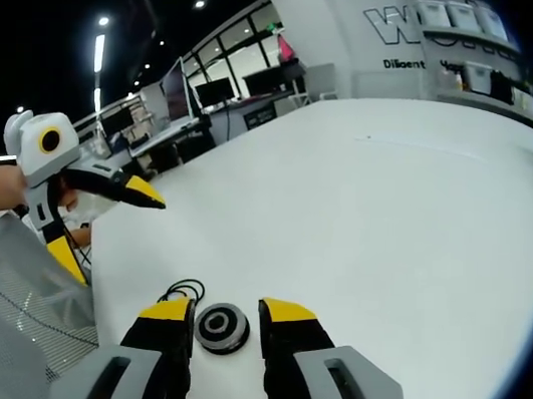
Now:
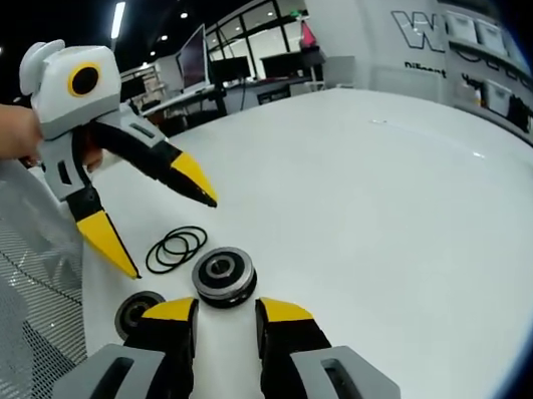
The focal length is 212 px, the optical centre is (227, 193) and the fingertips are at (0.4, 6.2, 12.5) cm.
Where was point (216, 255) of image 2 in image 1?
[212, 311]
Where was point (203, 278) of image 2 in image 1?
[203, 332]
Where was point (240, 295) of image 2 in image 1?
[237, 343]
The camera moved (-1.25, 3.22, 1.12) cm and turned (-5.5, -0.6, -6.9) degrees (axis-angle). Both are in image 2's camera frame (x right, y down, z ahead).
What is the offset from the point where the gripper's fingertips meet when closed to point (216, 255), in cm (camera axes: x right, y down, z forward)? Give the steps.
Match in image 1: (212, 311)
Lens distortion: too large to triangulate
Depth ≈ 14.5 cm
Right of the camera = (x - centre x) * depth / focal length = (216 - 227) * 14.5 / 212 = -0.8 cm
Down from the camera = (y - centre y) * depth / focal length = (255 - 193) * 14.5 / 212 = 4.2 cm
From the fingertips = (right, down, depth) - fingertips = (-0.8, 4.2, 14.5) - (0.4, 6.2, 12.5) = (-1.2, -2.0, 2.0) cm
Would the fingertips close on that exact spot? no
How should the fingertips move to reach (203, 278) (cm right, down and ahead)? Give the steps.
Match in image 1: (203, 332)
Lens distortion: too large to triangulate
Depth ≈ 13.1 cm
Right of the camera ≈ -1.6 cm
Down from the camera ≈ 5.6 cm
From the fingertips = (right, down, depth) - fingertips = (-1.6, 5.6, 13.1) - (0.4, 6.2, 12.5) = (-2.0, -0.6, 0.6) cm
Would the fingertips close on that exact spot? maybe
